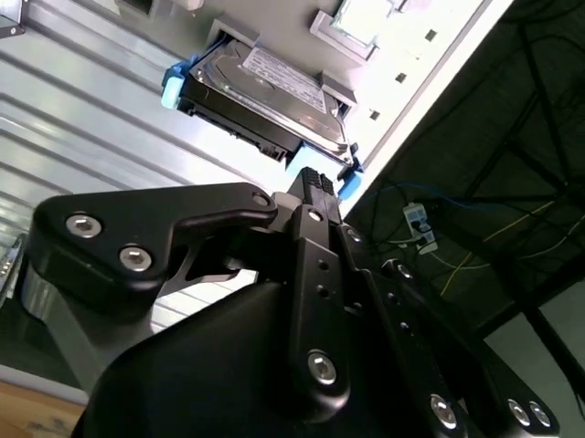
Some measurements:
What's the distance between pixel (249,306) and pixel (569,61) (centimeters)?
137.7 centimeters
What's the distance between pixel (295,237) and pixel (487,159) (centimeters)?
132.2 centimeters
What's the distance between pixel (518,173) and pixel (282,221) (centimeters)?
137.6 centimeters
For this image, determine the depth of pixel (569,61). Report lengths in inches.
41.9 inches
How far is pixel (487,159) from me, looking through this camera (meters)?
1.228 meters
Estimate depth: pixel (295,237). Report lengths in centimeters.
10.7 centimeters
